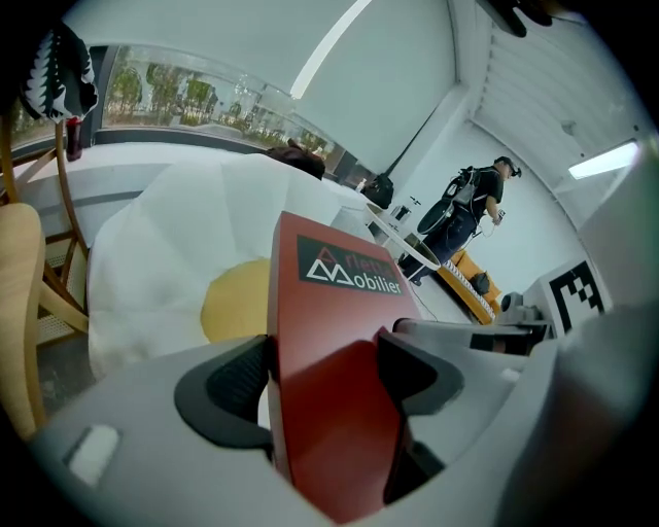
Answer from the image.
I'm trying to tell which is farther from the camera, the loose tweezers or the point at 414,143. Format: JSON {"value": null}
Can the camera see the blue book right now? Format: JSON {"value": false}
Tell me the distance between the camera and the point at 285,240. Use inches. Format: JSON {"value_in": 4.3}
What's the depth to the red rectangular book? Use inches. Format: JSON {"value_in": 4.3}
